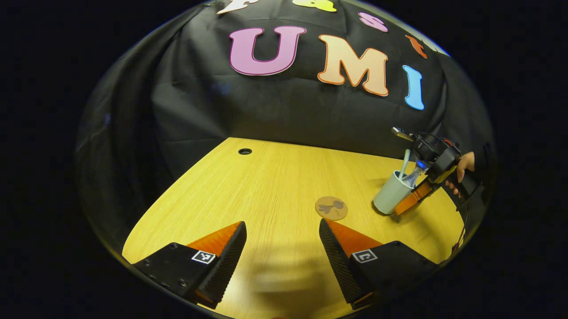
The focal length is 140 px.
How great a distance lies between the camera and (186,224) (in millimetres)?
217

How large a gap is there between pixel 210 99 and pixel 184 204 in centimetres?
49.4

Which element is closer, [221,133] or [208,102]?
[208,102]

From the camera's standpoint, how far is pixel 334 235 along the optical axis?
0.342 feet

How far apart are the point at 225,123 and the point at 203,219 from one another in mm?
491

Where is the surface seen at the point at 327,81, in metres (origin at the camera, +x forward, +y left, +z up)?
(0.457, -0.173, 0.362)

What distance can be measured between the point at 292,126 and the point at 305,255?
535 millimetres

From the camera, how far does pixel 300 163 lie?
1.668ft

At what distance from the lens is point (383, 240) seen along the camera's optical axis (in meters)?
0.21

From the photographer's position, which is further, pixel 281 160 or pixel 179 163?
pixel 179 163

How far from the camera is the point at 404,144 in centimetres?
56.8

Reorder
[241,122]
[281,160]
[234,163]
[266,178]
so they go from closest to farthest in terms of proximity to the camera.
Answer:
[266,178]
[234,163]
[281,160]
[241,122]

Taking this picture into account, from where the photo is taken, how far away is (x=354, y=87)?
18.04 inches

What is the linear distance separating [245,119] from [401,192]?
0.63 m

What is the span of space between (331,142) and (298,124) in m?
0.18

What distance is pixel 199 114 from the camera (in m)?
0.52

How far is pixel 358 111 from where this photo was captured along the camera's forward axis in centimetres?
51.7

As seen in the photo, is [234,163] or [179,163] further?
[179,163]

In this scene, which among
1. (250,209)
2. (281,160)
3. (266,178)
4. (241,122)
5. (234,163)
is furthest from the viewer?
(241,122)

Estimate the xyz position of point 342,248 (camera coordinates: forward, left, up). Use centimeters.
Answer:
(8.3, -4.5, -7.5)

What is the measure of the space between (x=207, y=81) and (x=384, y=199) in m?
0.78

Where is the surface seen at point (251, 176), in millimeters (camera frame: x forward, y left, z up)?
(410, 95, -46)

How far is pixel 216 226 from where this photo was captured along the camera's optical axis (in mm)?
236
